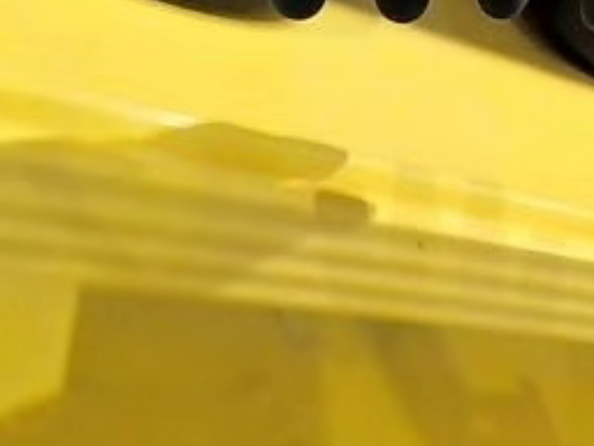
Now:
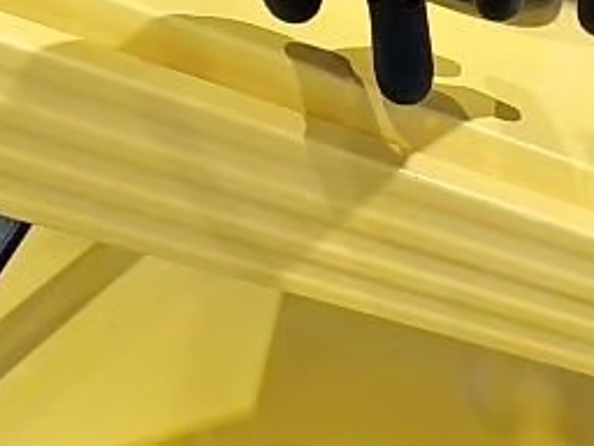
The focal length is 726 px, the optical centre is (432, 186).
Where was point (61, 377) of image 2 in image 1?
out of view
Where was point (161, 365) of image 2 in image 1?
out of view
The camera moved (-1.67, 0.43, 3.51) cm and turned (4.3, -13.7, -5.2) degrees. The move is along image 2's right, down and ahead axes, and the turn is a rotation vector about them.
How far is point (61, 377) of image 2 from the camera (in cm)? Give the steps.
Same point in image 1: out of view, so can't triangulate
Depth by eye ≈ 45.8 cm
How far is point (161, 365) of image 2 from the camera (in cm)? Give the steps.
Same point in image 1: out of view, so can't triangulate
Depth by eye ≈ 46.2 cm
